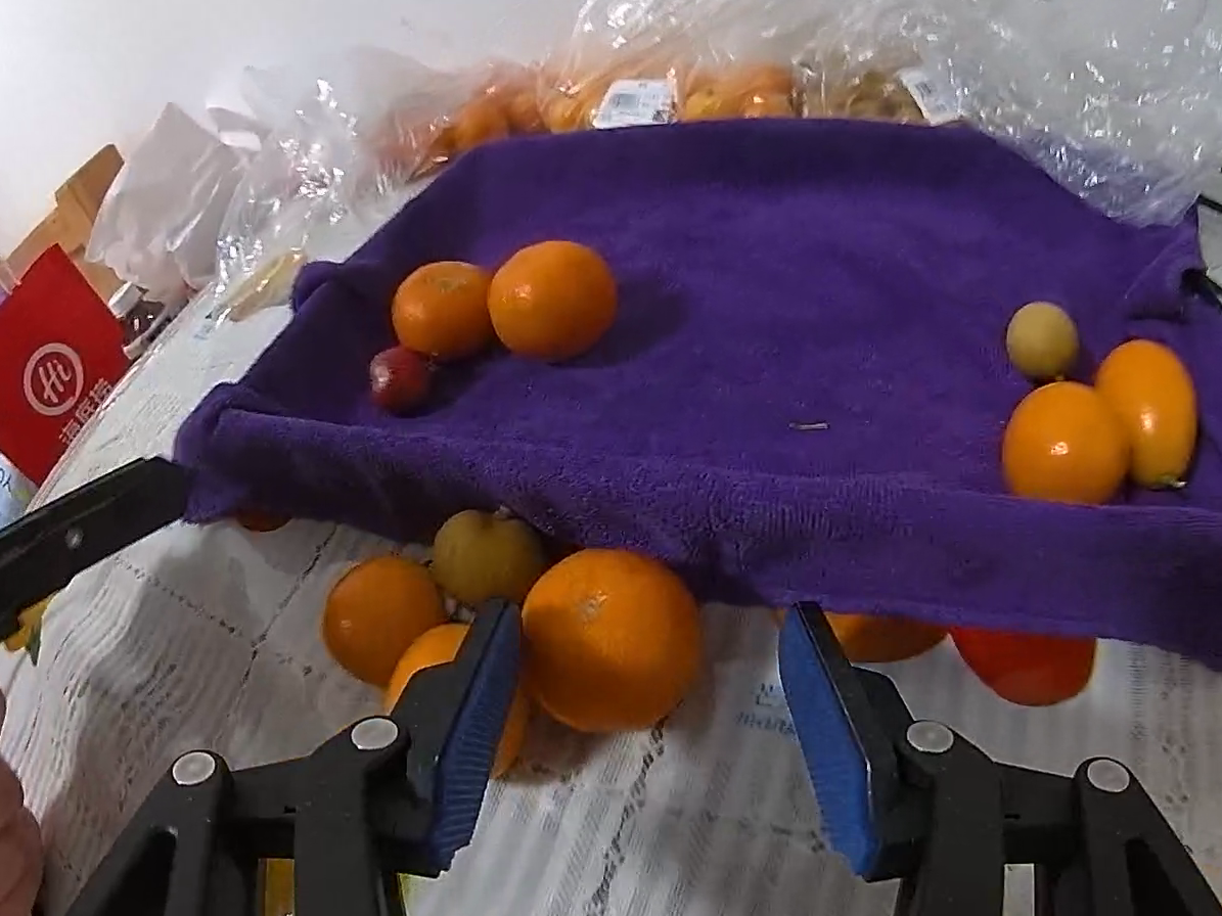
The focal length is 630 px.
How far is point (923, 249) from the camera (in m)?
0.216
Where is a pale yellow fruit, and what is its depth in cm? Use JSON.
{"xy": [1038, 338], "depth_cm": 15.4}
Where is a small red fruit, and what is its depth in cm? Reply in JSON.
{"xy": [400, 374], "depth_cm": 20.2}
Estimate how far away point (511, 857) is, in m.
0.114
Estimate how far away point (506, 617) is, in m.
0.107
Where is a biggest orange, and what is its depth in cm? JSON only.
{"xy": [609, 636], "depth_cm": 11.8}
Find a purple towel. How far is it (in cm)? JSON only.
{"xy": [787, 249], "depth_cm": 23.3}
